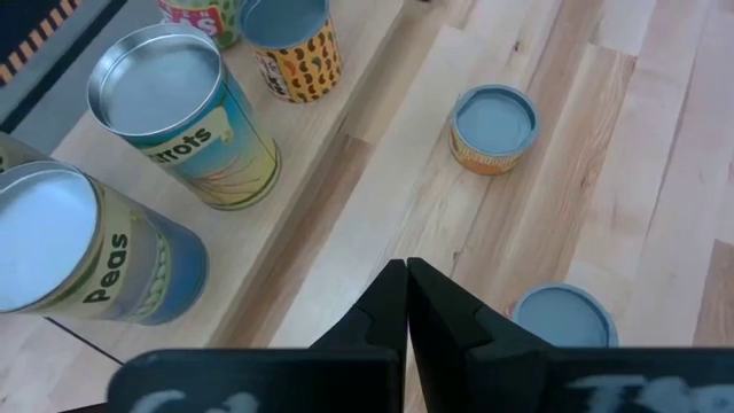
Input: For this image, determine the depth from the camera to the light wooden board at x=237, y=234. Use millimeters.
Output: ~255 millimeters
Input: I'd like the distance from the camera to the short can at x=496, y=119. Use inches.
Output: ~11.5 inches
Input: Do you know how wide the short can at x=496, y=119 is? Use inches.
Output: ~2.5 inches
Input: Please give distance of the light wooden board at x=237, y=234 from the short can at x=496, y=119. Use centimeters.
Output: ~21.2 centimeters
